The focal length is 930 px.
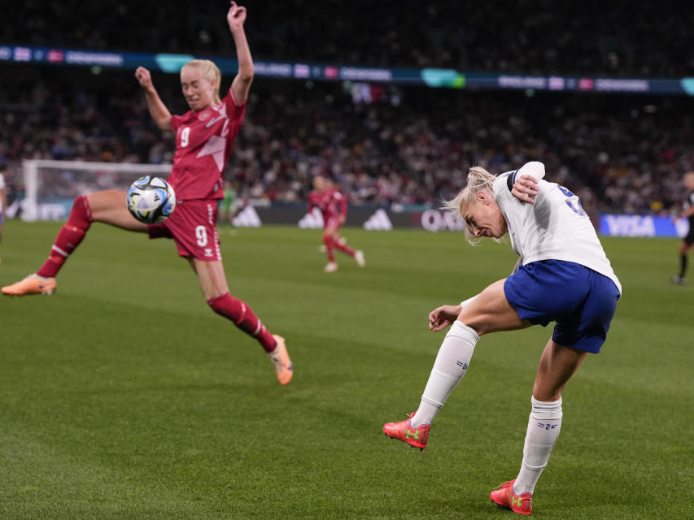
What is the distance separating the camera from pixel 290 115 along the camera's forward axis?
49.2 m

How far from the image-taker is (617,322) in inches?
476

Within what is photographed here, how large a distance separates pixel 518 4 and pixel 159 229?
4834 cm

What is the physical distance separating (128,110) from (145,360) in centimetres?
4031

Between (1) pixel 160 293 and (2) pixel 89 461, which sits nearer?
(2) pixel 89 461

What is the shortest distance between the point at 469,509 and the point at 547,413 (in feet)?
2.03

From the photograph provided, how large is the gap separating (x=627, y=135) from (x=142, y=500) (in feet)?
166

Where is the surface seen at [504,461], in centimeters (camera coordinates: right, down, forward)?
(92, 118, 544)

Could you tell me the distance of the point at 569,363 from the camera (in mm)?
4305

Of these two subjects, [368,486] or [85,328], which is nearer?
[368,486]

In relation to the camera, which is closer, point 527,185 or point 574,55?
point 527,185

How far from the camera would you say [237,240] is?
2992cm

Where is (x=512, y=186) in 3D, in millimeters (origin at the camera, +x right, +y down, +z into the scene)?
(737, -328, 4153)

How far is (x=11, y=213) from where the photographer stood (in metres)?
38.6

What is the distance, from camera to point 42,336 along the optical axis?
969cm

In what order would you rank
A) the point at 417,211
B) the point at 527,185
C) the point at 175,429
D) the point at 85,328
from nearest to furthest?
the point at 527,185 → the point at 175,429 → the point at 85,328 → the point at 417,211

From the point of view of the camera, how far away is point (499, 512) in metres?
4.51

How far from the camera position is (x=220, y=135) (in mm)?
7054

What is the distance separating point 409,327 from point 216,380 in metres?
4.03

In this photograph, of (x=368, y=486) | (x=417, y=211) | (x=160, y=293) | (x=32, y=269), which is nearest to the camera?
(x=368, y=486)

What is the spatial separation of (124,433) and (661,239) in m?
34.5

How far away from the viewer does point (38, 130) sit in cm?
4362

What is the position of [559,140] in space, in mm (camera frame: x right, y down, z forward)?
(11739, -6589, 51474)
